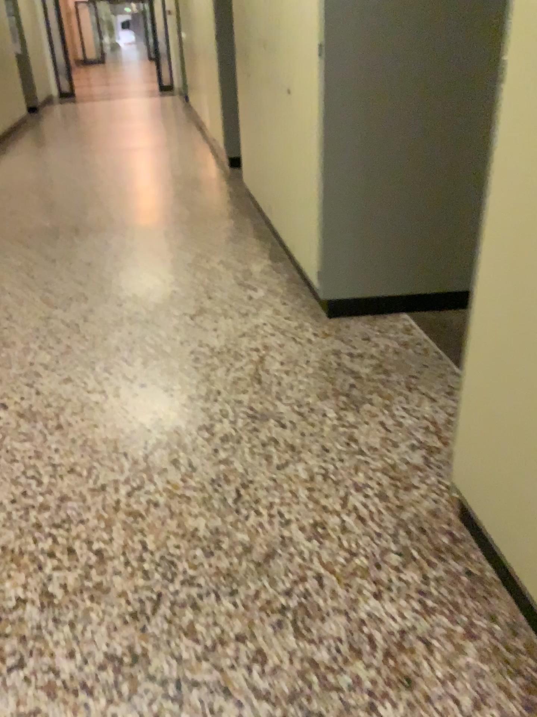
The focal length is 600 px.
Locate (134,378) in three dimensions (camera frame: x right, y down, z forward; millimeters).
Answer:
(-553, 114, 2498)

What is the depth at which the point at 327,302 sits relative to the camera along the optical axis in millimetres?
2844

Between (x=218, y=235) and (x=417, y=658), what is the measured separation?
3205mm

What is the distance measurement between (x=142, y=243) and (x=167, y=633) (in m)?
3.02

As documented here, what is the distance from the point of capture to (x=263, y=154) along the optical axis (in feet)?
12.5

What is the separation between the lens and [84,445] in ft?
6.94

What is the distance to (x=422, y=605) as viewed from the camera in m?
1.46

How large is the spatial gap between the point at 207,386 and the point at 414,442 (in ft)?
2.78

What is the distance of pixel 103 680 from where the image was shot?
1.34 meters

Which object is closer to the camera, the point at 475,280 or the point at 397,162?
the point at 475,280

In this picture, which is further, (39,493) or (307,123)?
(307,123)

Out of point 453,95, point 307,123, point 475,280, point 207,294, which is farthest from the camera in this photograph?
point 207,294

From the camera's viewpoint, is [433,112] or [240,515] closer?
[240,515]

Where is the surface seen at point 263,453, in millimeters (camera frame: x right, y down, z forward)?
(-15, 345, 2014)

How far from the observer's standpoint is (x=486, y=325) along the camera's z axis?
1.33 metres

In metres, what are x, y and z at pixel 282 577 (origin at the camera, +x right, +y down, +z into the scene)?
(0.04, 0.59, 1.56)

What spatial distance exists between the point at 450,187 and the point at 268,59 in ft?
4.60

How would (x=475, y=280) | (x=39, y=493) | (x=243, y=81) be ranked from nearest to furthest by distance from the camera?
(x=475, y=280) < (x=39, y=493) < (x=243, y=81)

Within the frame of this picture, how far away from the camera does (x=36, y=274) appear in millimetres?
3662

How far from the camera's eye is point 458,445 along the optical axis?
1.55 m

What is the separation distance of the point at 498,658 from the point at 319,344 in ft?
5.04

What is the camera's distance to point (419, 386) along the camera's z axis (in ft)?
7.66

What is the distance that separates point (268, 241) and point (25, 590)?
277 cm
